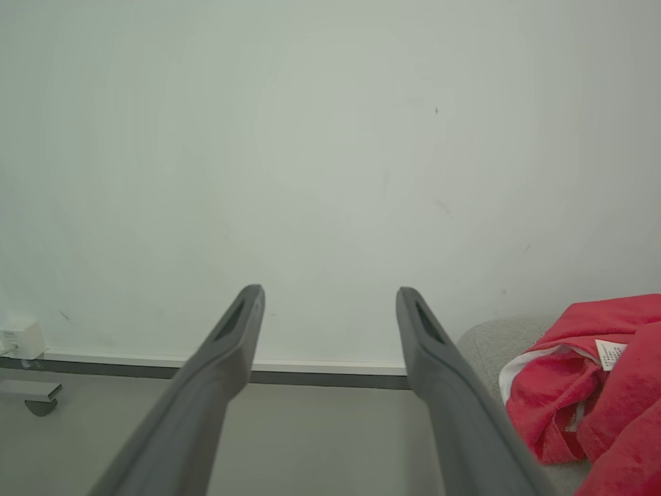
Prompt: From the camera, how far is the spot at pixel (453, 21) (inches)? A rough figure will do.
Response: Estimated at 20 in.

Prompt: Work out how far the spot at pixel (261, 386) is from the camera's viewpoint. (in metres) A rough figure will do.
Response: The spot at pixel (261, 386) sits about 0.80 m away.

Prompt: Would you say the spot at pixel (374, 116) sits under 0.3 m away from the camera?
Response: no

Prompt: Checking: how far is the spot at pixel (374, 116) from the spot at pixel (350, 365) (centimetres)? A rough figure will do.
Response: My estimate is 52 cm.

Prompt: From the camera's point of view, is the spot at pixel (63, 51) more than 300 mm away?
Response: yes

